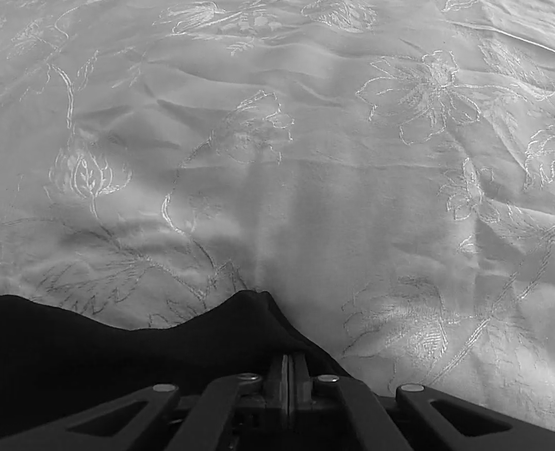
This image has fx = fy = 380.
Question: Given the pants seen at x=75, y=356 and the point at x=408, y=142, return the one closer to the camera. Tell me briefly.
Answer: Should be the pants seen at x=75, y=356.

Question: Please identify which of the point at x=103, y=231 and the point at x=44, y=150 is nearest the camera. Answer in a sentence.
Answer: Pretty sure it's the point at x=103, y=231.

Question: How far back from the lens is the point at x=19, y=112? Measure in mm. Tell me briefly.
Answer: Somewhere near 232mm.

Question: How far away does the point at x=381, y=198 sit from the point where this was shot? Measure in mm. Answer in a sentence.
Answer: I'd say 165mm.

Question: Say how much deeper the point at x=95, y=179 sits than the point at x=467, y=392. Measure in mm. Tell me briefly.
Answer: About 59mm.

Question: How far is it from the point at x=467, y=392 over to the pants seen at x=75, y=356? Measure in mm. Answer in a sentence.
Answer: I'd say 152mm.

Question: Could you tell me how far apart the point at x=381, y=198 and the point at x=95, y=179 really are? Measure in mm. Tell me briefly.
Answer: Around 144mm.

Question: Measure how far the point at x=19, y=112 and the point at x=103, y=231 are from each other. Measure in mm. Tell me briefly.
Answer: Looks like 153mm.

